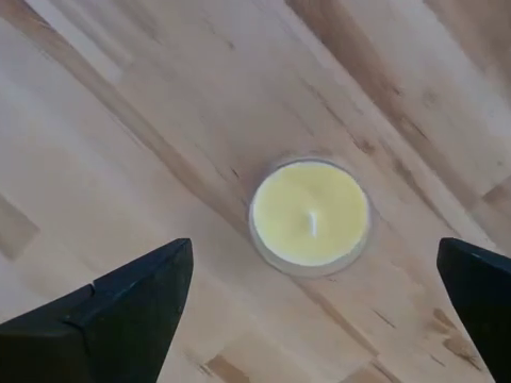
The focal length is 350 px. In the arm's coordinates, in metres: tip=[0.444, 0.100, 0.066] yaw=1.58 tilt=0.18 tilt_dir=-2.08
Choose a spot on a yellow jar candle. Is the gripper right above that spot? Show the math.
Yellow jar candle: at (310, 216)
Where the gripper would land: (328, 214)
Gap right in the picture ≈ -0.007 m
Gap up in the picture ≈ -0.002 m
Picture right, in the arm's axes = (cos(yaw), sin(yaw)) = (cos(1.58), sin(1.58)) = (-0.009, 1.000)
Picture up, in the arm's axes = (-sin(yaw), cos(yaw)) = (-1.000, -0.009)
Move = gap right * picture right + gap up * picture up = -0.007 * (-0.009, 1.000) + (-0.002) * (-1.000, -0.009) = (0.002, -0.007) m
New position = tip + move = (0.444, 0.100) + (0.002, -0.007) = (0.446, 0.093) m
Length of the move = sqrt(0.002^2 + (-0.007)^2) = 0.007 m
Lined up (within 0.02 m)? 0.007 < 0.02, so yes
